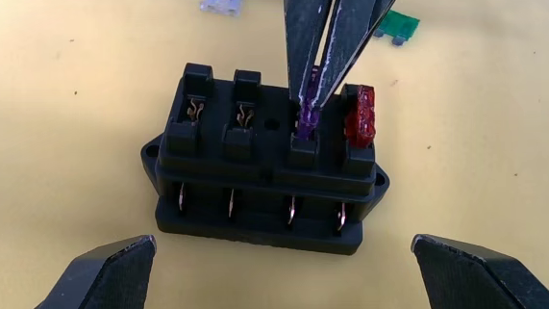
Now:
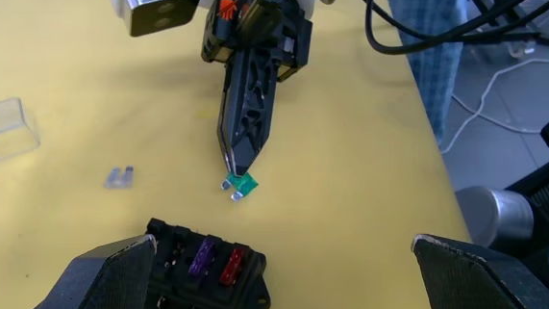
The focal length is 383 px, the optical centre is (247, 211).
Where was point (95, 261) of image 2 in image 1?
on the gripper
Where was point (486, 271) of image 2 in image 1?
on the gripper
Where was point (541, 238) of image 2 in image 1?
out of view
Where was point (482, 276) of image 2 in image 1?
on the gripper
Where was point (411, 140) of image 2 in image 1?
out of view
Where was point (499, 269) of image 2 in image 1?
on the gripper
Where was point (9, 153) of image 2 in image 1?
out of view
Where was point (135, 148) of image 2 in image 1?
out of view
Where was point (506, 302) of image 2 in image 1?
on the gripper
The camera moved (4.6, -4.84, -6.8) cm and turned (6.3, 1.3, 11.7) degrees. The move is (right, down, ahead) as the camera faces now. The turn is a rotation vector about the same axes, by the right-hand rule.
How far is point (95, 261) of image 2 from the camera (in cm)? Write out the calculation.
Match in image 1: it moves with the camera, so can't triangulate
Depth ≈ 7.5 cm
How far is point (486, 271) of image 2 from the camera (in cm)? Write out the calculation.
Match in image 1: it moves with the camera, so can't triangulate
Depth ≈ 7.3 cm
